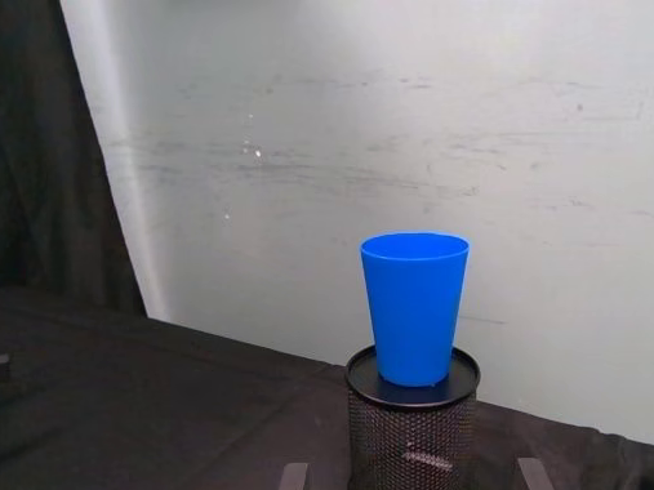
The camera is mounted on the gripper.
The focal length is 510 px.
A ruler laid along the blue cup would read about 10 cm.
